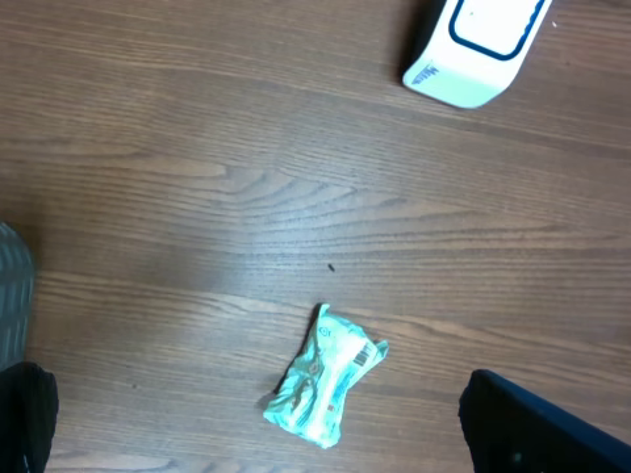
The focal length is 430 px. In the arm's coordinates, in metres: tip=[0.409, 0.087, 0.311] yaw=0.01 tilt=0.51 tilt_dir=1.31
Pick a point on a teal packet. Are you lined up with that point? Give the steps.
Teal packet: pixel (338, 356)
Spot straight below the gripper: (204, 282)
Error right in the picture ≈ 0.123 m
Error up in the picture ≈ -0.066 m
Picture right, in the arm's axes = (cos(yaw), sin(yaw)) = (cos(0.01), sin(0.01)) = (1.000, 0.010)
Picture up, in the arm's axes = (-sin(yaw), cos(yaw)) = (-0.010, 1.000)
Move = error right × picture right + error up × picture up = 0.123 × (1.000, 0.010) + (-0.066) × (-0.010, 1.000) = (0.124, -0.065) m
Goal = tip + move = (0.409, 0.087) + (0.124, -0.065) = (0.533, 0.022) m
Length of the move = √(0.124² + (-0.065)²) = 0.140 m
Lined up (within 0.02 m)? 0.140 ≥ 0.02, so no
